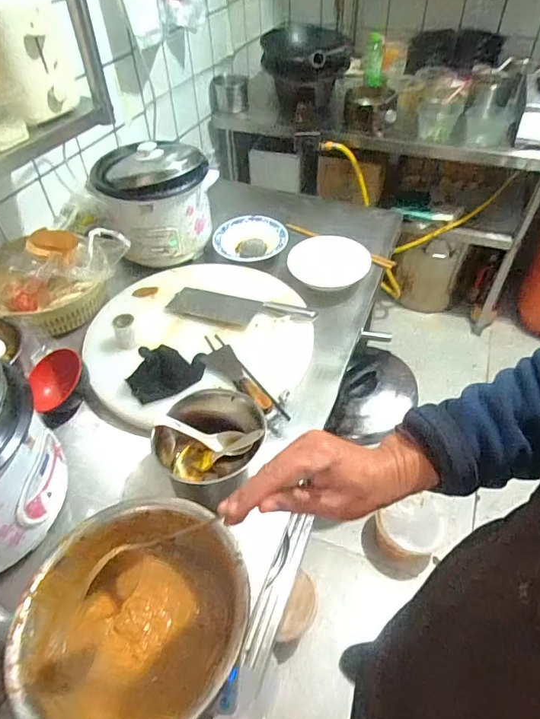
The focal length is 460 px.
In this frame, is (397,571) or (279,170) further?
(279,170)

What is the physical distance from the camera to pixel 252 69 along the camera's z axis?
1.534 m

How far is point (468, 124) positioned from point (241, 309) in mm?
1160

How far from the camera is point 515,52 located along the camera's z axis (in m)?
1.789

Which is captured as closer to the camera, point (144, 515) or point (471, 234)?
point (144, 515)

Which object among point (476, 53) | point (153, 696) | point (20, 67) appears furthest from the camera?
point (476, 53)

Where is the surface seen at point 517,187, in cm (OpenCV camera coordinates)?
(83.1, -57.9, 152.7)

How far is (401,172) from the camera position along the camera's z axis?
189.0cm

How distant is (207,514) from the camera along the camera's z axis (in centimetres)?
53.9

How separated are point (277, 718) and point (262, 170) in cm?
174.1

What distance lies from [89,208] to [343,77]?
3.780 feet

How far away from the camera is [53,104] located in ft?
2.357

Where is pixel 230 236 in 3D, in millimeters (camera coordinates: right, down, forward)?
(-92, -288, 1073)

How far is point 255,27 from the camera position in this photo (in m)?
1.654

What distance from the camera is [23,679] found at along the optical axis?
445 mm

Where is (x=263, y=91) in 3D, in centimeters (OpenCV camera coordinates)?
(-2.0, -90.3, 153.6)

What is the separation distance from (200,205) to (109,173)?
0.190m

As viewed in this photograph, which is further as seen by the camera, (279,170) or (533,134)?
(279,170)

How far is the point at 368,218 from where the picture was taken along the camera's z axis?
1196 mm

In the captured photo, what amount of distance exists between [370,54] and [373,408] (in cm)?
128.0

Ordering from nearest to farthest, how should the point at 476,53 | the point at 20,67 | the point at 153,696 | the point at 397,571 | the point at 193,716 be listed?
the point at 193,716 → the point at 153,696 → the point at 20,67 → the point at 397,571 → the point at 476,53

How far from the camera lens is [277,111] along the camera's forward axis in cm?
158.4

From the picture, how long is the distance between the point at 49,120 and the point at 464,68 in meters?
1.646
